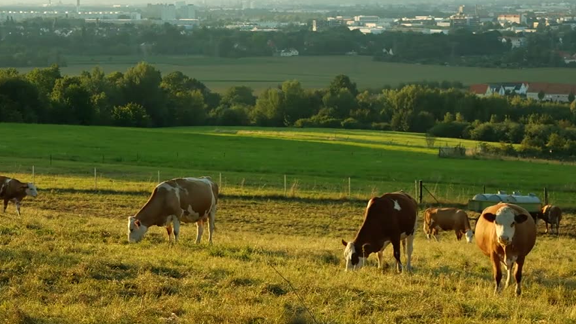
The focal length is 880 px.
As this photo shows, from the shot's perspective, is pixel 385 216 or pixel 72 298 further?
pixel 385 216

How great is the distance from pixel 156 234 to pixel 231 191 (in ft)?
53.8

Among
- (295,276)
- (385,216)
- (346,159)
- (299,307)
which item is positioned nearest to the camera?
(299,307)

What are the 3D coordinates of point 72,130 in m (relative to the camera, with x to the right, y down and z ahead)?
(-17.44, -2.55, 70.70)

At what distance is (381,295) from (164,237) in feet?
32.9

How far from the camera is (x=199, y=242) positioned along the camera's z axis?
21.9 metres

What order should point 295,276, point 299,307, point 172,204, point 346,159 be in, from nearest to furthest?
1. point 299,307
2. point 295,276
3. point 172,204
4. point 346,159

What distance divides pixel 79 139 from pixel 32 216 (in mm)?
38059

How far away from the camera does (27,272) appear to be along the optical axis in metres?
14.6

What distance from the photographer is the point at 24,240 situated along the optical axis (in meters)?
18.5

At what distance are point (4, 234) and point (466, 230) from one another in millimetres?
16159

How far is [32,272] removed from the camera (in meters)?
14.6

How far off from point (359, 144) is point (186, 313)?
6052 centimetres

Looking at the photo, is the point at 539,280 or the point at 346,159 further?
the point at 346,159

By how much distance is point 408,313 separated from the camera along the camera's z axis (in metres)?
12.2

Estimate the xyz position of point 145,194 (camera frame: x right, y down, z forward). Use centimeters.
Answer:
(-596, 138, 3675)

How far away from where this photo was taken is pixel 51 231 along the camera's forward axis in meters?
20.8

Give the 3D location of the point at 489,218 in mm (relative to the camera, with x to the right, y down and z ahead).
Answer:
(3837, 1072, 17055)

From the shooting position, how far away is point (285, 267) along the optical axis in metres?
17.0

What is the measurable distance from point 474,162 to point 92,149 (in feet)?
82.4

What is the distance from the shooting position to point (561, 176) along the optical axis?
51.7 meters

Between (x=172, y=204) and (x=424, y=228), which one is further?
(x=424, y=228)

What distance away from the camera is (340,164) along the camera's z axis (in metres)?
54.1
